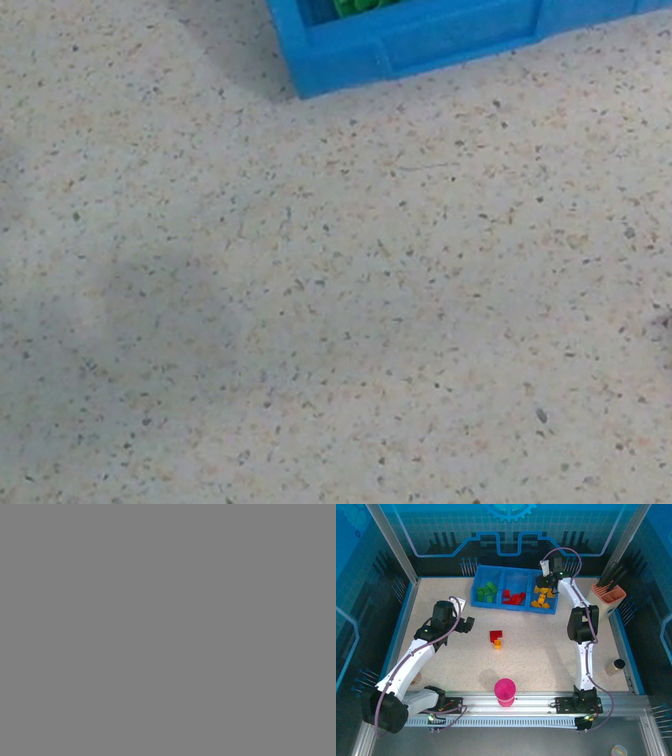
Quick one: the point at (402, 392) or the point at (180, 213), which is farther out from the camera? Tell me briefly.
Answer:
The point at (180, 213) is further.
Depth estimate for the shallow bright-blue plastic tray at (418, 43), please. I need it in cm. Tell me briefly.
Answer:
It's 30.8cm away.
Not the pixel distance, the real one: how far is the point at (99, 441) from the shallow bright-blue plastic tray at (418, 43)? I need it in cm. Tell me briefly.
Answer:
21.8cm
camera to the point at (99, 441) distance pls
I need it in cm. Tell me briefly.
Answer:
Looks like 31.5cm.
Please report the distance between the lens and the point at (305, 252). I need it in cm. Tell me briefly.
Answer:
Looks like 32.9cm.
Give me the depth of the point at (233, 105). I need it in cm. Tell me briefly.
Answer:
Roughly 36.4cm from the viewpoint.
